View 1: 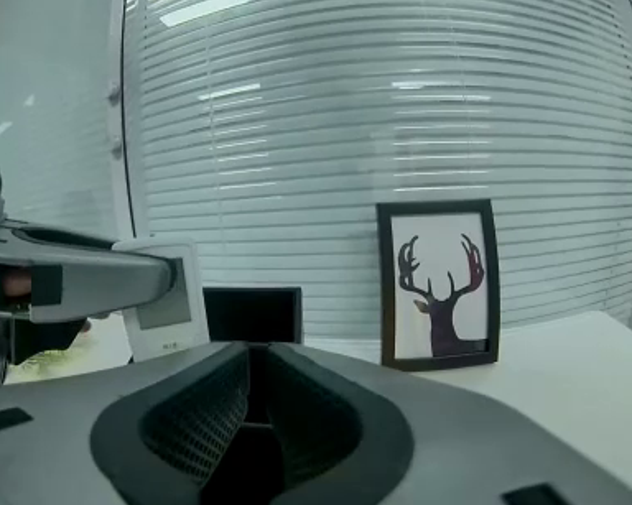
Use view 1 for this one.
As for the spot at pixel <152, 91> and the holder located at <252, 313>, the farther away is the spot at pixel <152, 91>.
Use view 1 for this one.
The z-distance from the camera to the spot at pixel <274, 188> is 34.3 centimetres.
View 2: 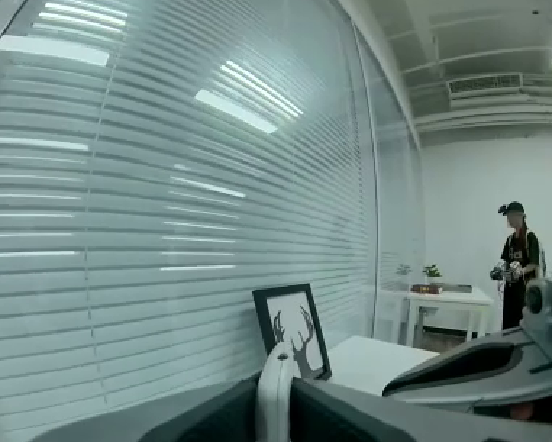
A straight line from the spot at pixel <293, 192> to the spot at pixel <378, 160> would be 71.0 centimetres long.
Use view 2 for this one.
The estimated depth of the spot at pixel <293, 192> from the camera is 48.9 centimetres.
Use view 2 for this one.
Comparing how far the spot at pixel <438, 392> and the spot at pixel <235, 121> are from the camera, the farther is the spot at pixel <235, 121>.
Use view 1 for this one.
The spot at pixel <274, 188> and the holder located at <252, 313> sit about 18.3 centimetres from each other.
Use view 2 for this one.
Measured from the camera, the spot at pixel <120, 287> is 21.6 centimetres away.
